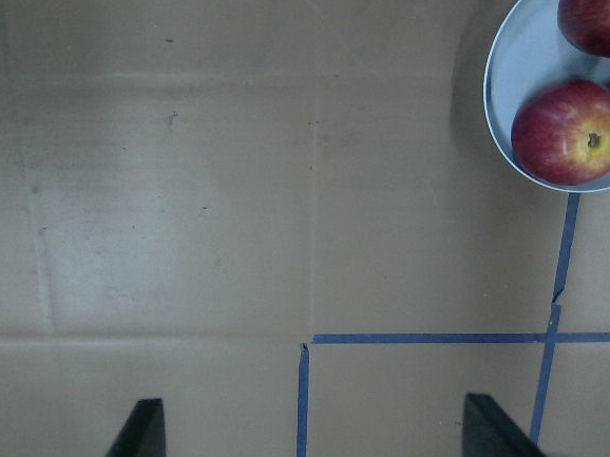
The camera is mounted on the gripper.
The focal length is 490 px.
**how far forward must the claw go to be level with the apple at x=561, y=122
I need it in inches.**
7.9

**Horizontal and vertical move so the jaws point at the apple at x=561, y=122 (inches)? Use signs: + is left and up.**
[-7.6, 4.6]

